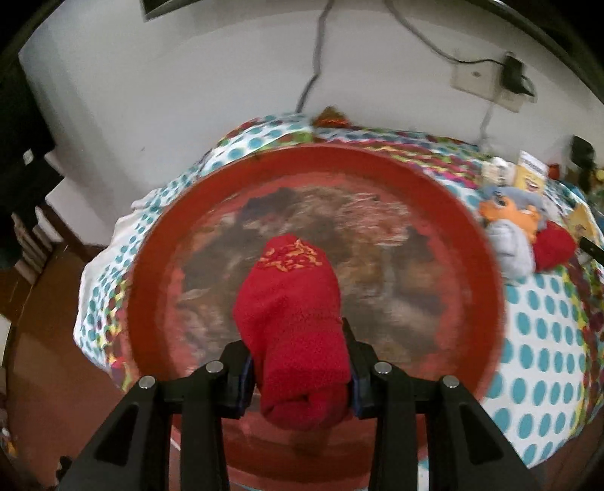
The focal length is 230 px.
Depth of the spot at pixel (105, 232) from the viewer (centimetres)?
89.3 cm
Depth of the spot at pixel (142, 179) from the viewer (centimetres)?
57.9 cm
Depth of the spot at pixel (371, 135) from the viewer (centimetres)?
34.8 cm
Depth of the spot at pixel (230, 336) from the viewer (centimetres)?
16.9 cm
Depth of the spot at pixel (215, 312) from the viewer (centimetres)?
18.3 cm
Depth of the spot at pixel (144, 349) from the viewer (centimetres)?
14.3 cm
